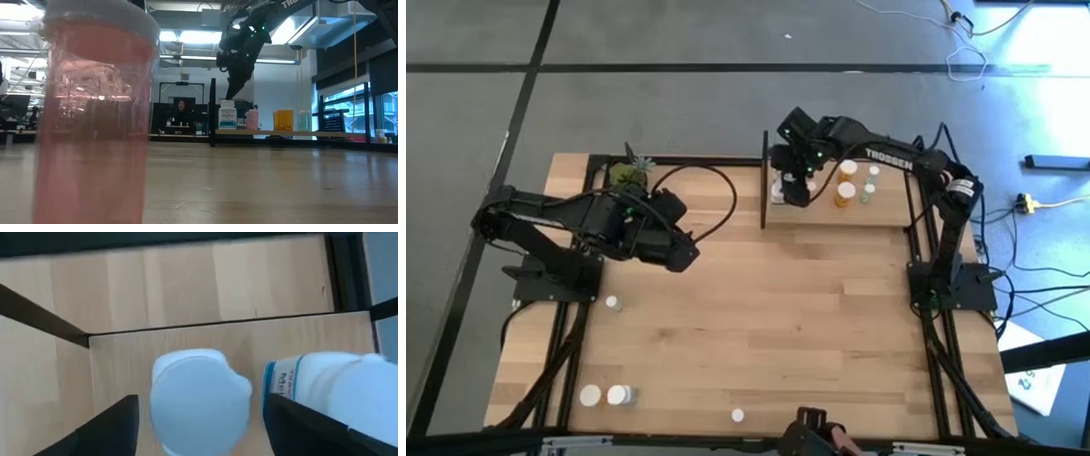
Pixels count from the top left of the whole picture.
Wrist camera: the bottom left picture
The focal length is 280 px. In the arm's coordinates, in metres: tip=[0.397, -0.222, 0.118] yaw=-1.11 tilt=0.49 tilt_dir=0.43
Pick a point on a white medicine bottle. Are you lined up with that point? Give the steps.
White medicine bottle: pixel (198, 402)
Where the gripper would land: (201, 408)
Error right in the image ≈ -0.002 m
Error up in the image ≈ 0.002 m
Image right, in the arm's axes = (cos(yaw), sin(yaw)) = (cos(-1.11), sin(-1.11)) = (0.445, -0.896)
Image up, in the arm's axes = (-sin(yaw), cos(yaw)) = (0.896, 0.445)
Move = error right × image right + error up × image up = -0.002 × (0.445, -0.896) + 0.002 × (0.896, 0.445) = (0.001, 0.003) m
Goal = tip + move = (0.397, -0.222) + (0.001, 0.003) = (0.398, -0.219) m
Distance to move = √(0.001² + 0.003²) = 0.003 m
Lined up (within 0.02 m)? 0.003 < 0.02, so yes
